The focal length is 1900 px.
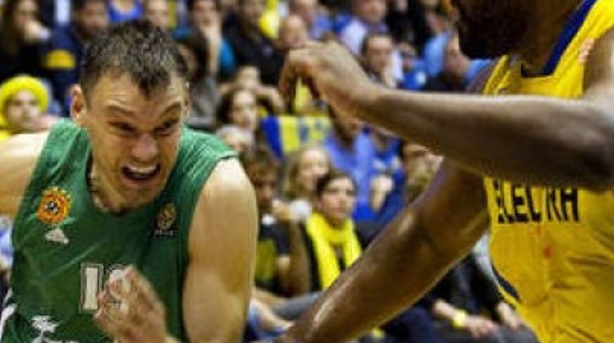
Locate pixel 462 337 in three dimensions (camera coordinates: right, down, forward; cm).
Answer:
(76, 81, 921)

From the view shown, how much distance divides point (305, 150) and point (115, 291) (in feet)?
19.1

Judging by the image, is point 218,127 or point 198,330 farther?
point 218,127

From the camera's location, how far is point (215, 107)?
10.4 metres

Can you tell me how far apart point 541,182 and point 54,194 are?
146cm

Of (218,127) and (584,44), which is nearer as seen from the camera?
(584,44)

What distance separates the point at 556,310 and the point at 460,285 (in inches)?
226

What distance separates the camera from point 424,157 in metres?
9.65

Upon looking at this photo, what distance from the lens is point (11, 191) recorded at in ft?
13.7

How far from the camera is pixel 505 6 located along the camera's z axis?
140 inches

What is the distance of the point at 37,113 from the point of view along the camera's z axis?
887 centimetres

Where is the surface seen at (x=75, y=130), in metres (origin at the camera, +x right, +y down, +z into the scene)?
(-0.52, -0.09, 4.26)

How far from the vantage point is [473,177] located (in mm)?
3938

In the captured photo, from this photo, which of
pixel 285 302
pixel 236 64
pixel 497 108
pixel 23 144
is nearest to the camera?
pixel 497 108

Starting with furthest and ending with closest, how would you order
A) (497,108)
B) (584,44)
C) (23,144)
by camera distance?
1. (23,144)
2. (584,44)
3. (497,108)

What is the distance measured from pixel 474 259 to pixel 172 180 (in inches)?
218

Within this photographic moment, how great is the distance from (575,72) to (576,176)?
64 cm

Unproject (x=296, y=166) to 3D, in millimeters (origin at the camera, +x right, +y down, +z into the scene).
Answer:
(-52, -22, 9177)

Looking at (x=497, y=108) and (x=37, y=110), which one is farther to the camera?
(x=37, y=110)

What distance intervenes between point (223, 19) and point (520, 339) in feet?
11.0

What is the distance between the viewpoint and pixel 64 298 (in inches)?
160

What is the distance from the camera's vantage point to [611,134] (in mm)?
2989

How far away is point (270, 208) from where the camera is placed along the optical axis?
8.68 meters
